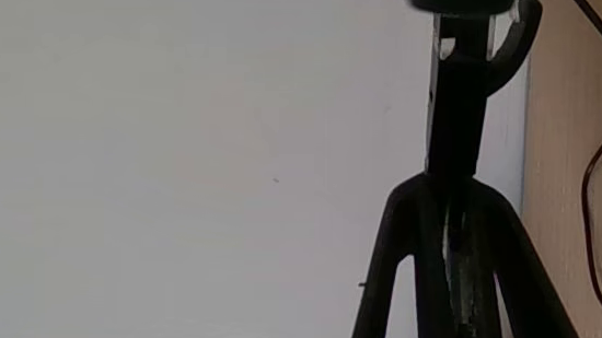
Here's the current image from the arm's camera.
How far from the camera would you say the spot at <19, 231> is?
15.8in
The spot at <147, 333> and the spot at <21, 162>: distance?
4.5in
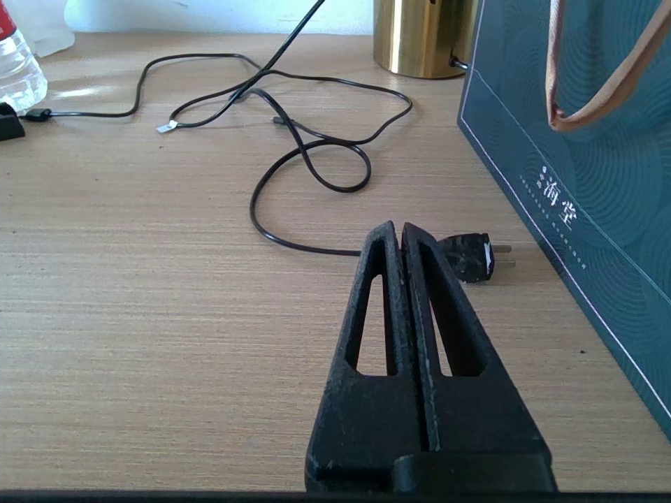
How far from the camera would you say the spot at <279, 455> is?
8.7in
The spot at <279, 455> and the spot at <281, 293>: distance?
3.9in
